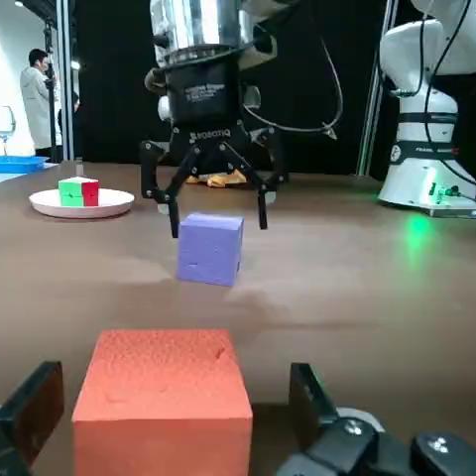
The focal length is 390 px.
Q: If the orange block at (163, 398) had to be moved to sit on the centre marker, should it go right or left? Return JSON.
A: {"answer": "right"}
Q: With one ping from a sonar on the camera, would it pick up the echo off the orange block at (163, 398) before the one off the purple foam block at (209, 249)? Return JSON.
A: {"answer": "yes"}
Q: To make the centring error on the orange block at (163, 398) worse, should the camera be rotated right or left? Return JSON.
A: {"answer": "right"}
